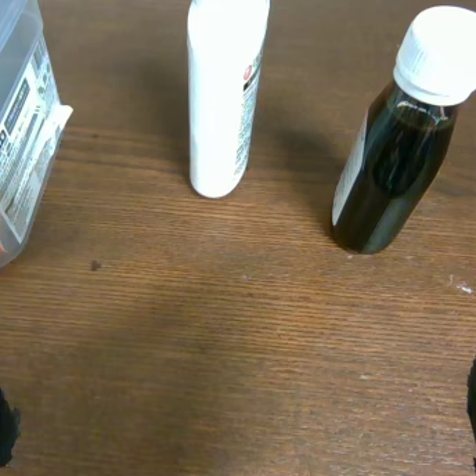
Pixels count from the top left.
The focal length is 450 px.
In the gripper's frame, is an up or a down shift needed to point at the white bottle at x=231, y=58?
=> Up
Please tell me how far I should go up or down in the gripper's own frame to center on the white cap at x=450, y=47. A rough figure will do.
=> 6 cm up
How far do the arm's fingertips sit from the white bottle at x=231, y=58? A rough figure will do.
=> 13 cm
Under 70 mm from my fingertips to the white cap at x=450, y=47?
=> No
